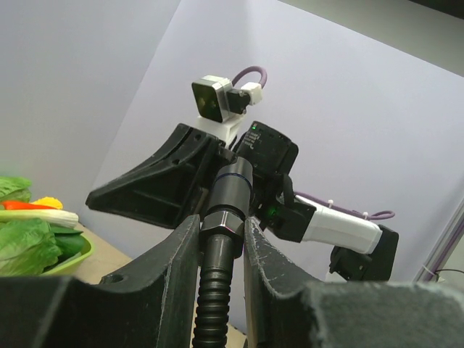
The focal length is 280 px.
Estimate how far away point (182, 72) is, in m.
0.92
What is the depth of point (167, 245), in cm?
10.2
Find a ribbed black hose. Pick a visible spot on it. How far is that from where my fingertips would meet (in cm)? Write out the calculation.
Where the fingertips would meet: pixel (220, 223), depth ≈ 14.8 cm
Ribbed black hose: pixel (210, 331), depth ≈ 10.5 cm
Forward = object depth - fingertip depth = 10.5 - 14.8 = -4.3 cm
Right of the fingertips ≈ -0.2 cm
Down from the fingertips ≈ 3.4 cm
Straight-line distance = √(forward² + right² + down²) = √((-4.3)² + (-0.2)² + 3.4²) = 5.5 cm
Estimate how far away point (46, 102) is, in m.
0.69
